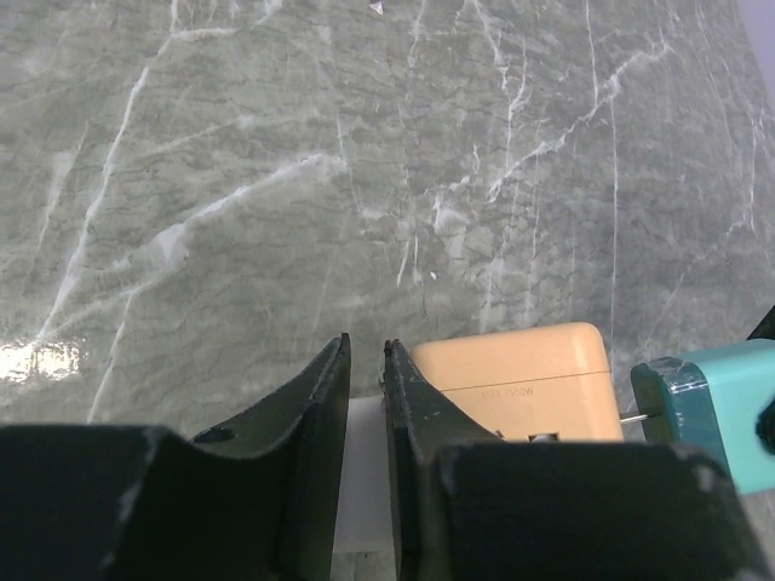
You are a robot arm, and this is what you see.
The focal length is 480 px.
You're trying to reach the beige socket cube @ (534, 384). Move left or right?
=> To reach the beige socket cube @ (534, 384), the hand has to go right.
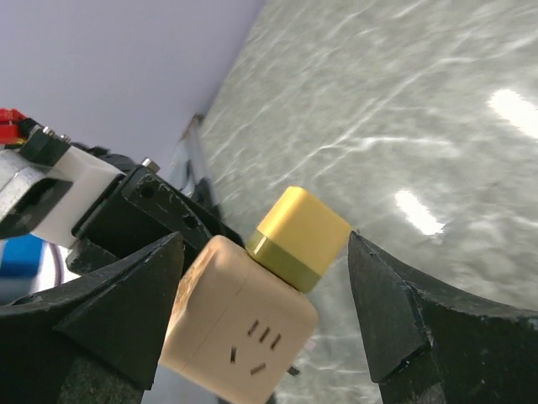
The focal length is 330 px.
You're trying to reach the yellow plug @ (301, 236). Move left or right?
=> To reach the yellow plug @ (301, 236), the hand has to go right.
